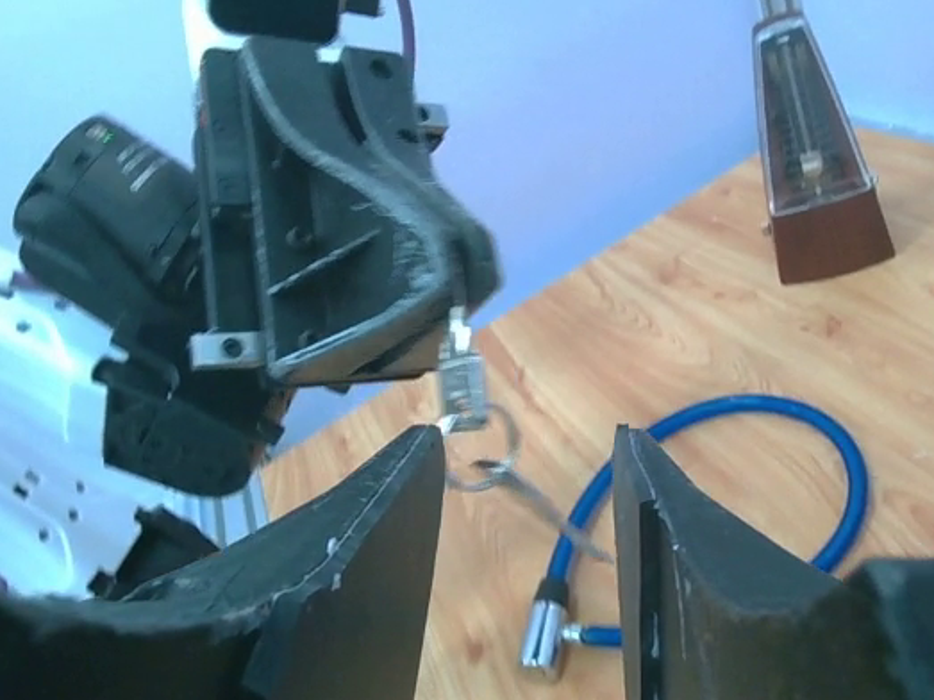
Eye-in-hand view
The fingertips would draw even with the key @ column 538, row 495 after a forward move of 18.9 cm.
